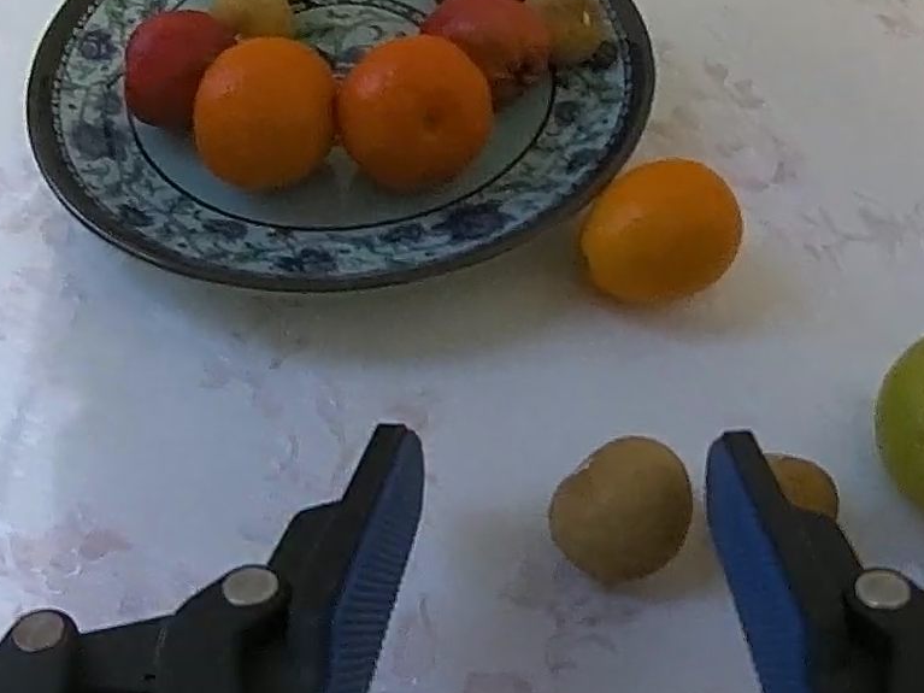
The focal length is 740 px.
Question: Which half of a mirrored copy of this photo contains the orange at pixel (665, 229), right or left? Return JSON.
Answer: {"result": "left"}

Question: Which edge of the photo, left or right, is the brown kiwi-like fruit at pixel (625, 506) farther from? Return JSON.
Answer: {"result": "left"}

Question: Compared with the right side of the image, does the left side show more or less of the brown kiwi-like fruit at pixel (625, 506)? Return JSON.
Answer: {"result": "less"}

Question: If the left half of the photo were blacked out, could you still see the part of the blue-patterned plate at pixel (130, 180)? Return JSON.
Answer: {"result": "no"}

Question: Looking at this photo directly, which side of the picture is the blue-patterned plate at pixel (130, 180) on, right or left? Return JSON.
Answer: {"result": "left"}

